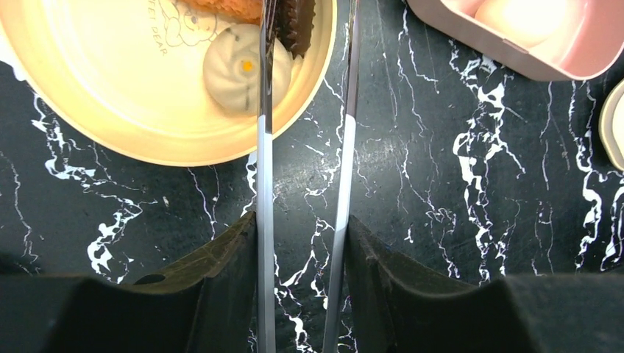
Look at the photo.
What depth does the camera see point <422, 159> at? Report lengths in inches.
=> Its depth is about 11.3 inches.
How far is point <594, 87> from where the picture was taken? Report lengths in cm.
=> 30.7 centimetres.
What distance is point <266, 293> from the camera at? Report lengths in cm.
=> 12.6 centimetres or so.
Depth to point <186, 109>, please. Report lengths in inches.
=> Looks like 9.0 inches.
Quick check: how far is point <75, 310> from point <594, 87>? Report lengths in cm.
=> Around 42.4 centimetres.
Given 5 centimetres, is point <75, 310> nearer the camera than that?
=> yep
